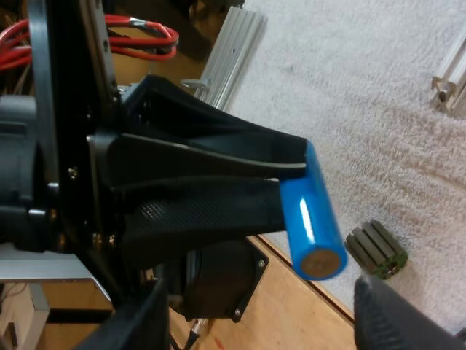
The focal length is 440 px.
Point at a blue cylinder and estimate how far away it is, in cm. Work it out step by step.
Pixel: (314, 238)
Edge pixels: (284, 219), (331, 206)
Span in pixels = sqrt((331 - 284)^2 + (219 - 206)^2) = 49 px
Physical span: about 1.7 cm
Distance = focal length * physical span / span in pixels = 440 * 1.7 / 49 = 15.3 cm
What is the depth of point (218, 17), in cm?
204.3
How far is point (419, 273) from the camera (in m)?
0.391
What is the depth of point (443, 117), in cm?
40.6
